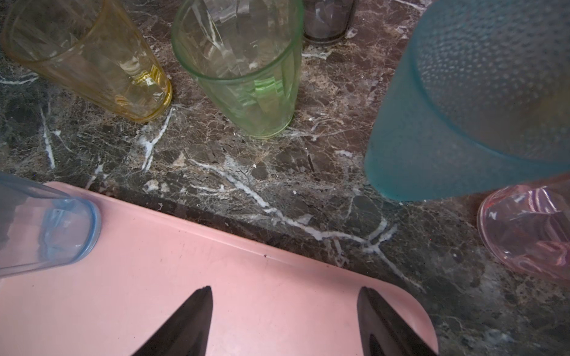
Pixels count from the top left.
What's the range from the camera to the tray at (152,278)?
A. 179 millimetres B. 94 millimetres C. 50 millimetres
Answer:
A. 179 millimetres
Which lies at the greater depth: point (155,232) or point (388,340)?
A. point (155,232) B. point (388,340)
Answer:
A. point (155,232)
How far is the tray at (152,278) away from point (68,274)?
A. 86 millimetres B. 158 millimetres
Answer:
A. 86 millimetres
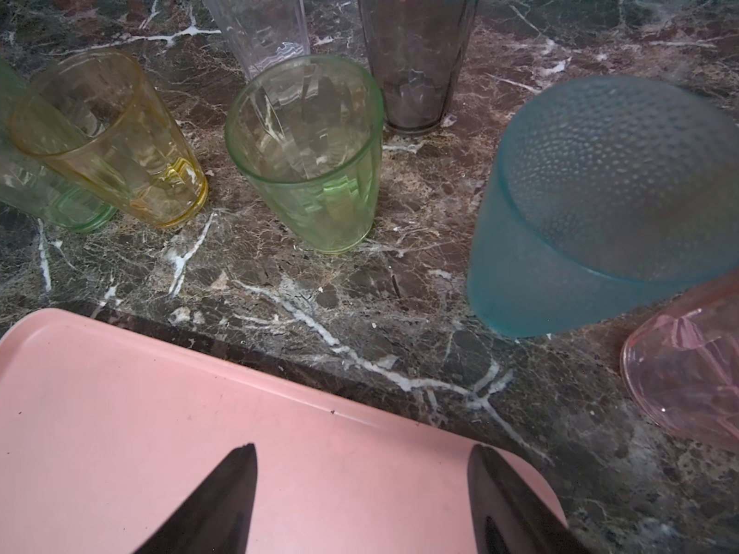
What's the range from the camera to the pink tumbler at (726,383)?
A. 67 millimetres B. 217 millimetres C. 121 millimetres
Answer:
C. 121 millimetres
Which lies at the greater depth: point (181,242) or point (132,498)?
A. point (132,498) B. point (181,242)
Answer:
B. point (181,242)
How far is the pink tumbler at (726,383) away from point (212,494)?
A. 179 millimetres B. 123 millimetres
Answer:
A. 179 millimetres
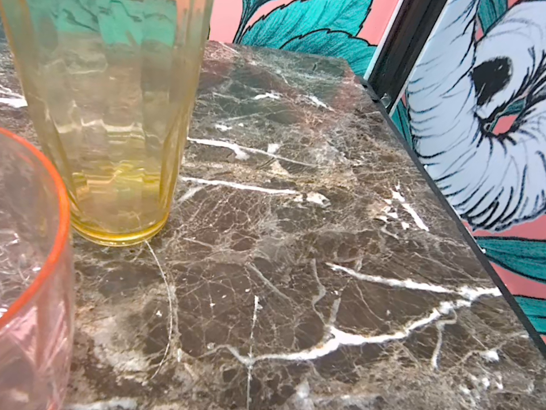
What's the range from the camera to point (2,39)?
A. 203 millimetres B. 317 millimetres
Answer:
B. 317 millimetres
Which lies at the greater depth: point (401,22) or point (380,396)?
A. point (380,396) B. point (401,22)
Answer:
B. point (401,22)
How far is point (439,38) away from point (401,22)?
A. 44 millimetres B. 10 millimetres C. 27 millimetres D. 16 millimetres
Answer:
A. 44 millimetres
